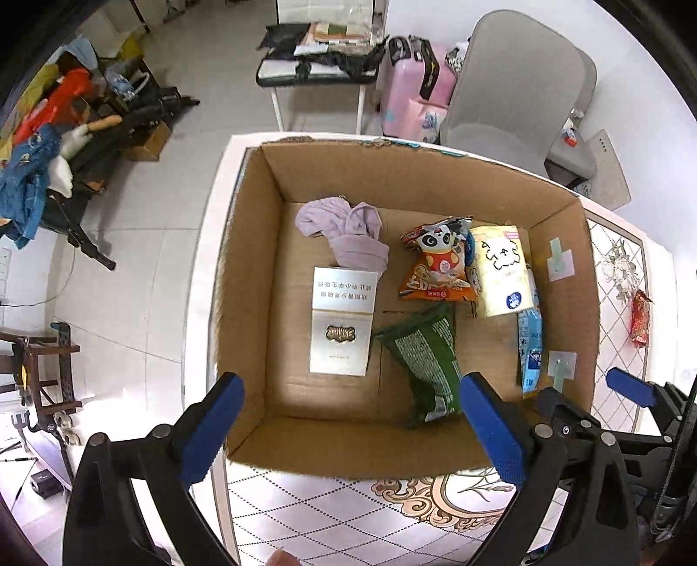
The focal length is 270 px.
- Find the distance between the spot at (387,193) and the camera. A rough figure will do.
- That's 27 centimeters.
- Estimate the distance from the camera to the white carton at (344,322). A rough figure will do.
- Roughly 25 centimeters.
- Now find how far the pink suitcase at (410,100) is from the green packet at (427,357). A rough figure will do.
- My estimate is 91 centimeters.
